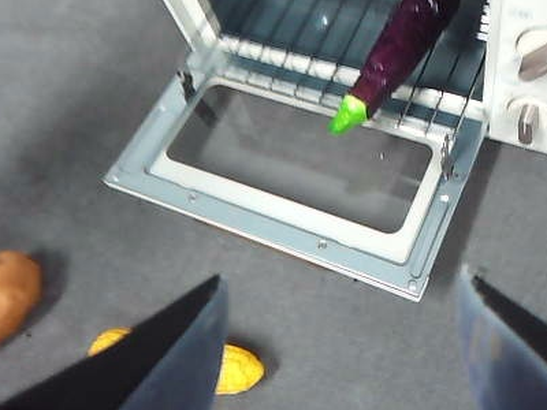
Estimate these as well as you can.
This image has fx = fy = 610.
Tell me the distance from the viewpoint to the point at (425,22). Use m.
Answer: Roughly 0.45 metres.
Verify: the point at (148,202) has smaller depth from the camera than the point at (434,71). Return a boolean.
Answer: False
Judging from the image, how far is the point at (425,22) from the point at (402,101), in m?
Answer: Roughly 0.08 metres.
